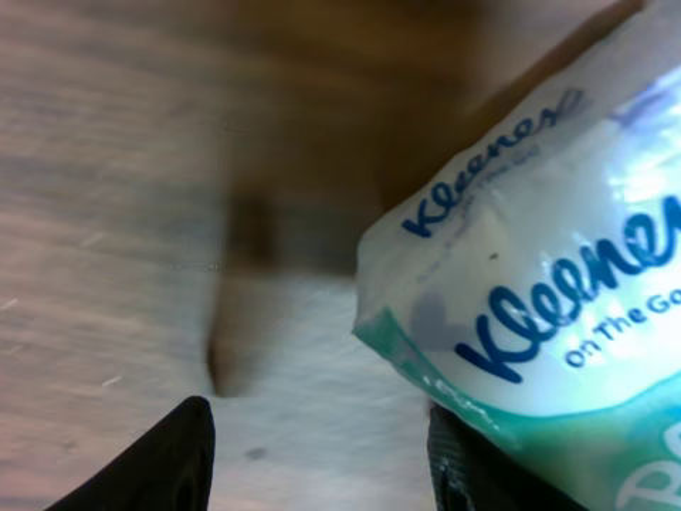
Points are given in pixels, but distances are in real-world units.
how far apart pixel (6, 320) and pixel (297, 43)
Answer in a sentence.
A string stretched from pixel (6, 320) to pixel (297, 43) would measure 8.5 centimeters.
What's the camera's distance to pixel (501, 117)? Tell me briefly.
The distance from the camera to pixel (501, 117) is 6.9 centimeters.
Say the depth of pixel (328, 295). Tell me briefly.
In camera coordinates, pixel (328, 295) has a depth of 8.7 centimeters.
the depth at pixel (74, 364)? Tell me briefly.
Pixel (74, 364) appears at a camera distance of 10.1 centimeters.
